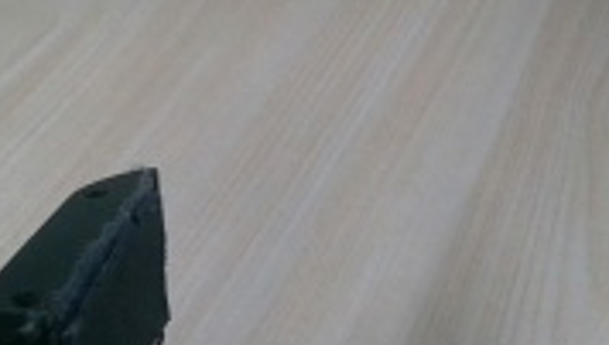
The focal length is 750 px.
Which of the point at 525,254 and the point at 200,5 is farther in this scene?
the point at 200,5

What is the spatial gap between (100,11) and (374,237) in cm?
10.5

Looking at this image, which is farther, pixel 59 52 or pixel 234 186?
pixel 59 52

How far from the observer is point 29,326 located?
2.64 inches

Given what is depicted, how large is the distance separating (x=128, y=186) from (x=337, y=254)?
0.082 meters

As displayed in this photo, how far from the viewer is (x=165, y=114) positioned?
0.193 m

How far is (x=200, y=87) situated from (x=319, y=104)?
32mm

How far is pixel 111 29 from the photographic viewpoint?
8.32 inches

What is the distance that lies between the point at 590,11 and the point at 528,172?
0.071 metres

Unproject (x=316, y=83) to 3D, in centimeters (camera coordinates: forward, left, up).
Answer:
(20.2, -0.3, 2.4)

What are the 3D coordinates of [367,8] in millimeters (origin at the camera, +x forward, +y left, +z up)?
(221, -19, 49)

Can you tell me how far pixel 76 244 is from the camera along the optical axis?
8.0 cm

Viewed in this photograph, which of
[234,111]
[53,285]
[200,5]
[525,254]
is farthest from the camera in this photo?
[200,5]

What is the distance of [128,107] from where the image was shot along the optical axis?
0.193 m

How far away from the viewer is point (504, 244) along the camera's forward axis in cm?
17.3

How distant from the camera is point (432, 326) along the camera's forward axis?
159 millimetres

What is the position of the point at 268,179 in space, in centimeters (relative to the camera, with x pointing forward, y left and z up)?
(18.2, 0.9, -0.2)

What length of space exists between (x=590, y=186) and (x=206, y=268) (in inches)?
3.81

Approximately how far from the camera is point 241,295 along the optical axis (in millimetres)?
162

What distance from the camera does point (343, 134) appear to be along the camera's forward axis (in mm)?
191

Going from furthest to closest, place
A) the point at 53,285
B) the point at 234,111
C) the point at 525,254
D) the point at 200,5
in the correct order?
1. the point at 200,5
2. the point at 234,111
3. the point at 525,254
4. the point at 53,285

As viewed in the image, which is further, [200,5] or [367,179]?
[200,5]

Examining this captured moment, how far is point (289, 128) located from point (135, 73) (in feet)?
0.148
